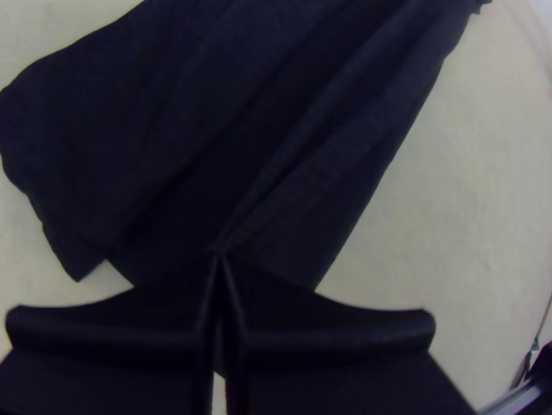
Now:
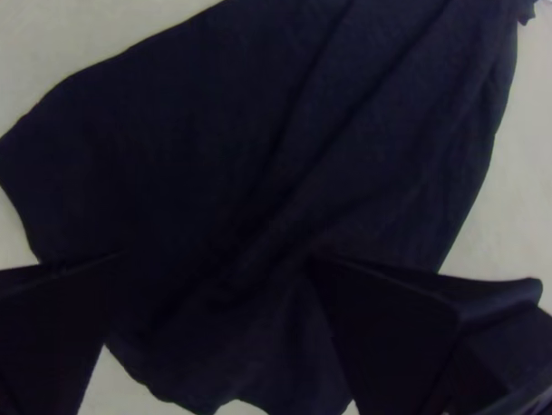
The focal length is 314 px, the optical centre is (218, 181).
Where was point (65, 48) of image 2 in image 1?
[36, 45]
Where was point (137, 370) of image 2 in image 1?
[72, 270]
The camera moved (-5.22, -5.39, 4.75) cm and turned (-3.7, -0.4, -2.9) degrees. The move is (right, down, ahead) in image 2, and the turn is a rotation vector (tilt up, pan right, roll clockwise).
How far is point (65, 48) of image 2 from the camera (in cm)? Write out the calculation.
Same point in image 1: (36, 45)
Lens distortion: too large to triangulate
Depth by eye ~ 14.7 cm
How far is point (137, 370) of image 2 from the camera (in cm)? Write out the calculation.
Same point in image 1: (72, 270)
Lens distortion: too large to triangulate
Depth by eye ~ 13.1 cm
